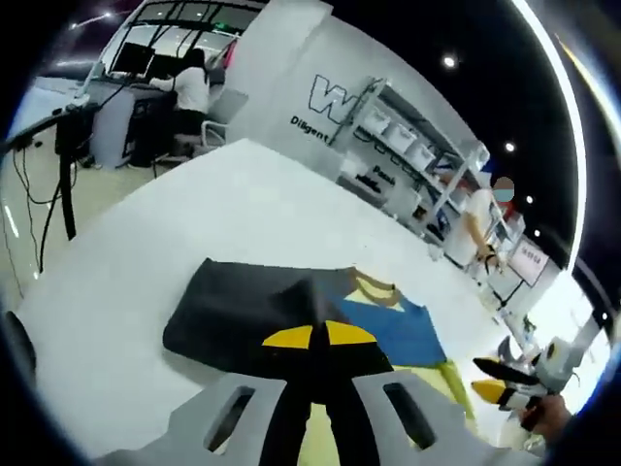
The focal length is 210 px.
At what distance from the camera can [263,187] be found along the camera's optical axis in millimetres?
494

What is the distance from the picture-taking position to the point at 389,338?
27.9 cm

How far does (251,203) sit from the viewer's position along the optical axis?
0.40 m

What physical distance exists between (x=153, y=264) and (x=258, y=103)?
2351 millimetres

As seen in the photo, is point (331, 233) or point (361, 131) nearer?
point (331, 233)

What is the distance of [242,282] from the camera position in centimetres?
22.0

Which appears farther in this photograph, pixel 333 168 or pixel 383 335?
pixel 333 168

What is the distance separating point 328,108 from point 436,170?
76.33 inches

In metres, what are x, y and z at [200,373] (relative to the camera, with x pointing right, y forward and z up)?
(-0.094, 0.119, -0.114)

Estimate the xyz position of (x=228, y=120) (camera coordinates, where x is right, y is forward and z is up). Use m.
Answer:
(-0.807, 1.589, 1.042)

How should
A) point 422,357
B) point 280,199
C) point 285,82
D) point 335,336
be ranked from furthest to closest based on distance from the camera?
point 285,82
point 280,199
point 422,357
point 335,336

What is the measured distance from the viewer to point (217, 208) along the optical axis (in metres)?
0.32

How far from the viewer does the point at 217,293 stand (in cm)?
18.4

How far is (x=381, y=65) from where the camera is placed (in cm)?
194.3

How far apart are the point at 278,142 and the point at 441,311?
1049mm

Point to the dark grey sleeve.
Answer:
(243, 316)

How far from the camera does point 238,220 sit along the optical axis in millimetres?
325

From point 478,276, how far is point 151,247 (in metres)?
2.25
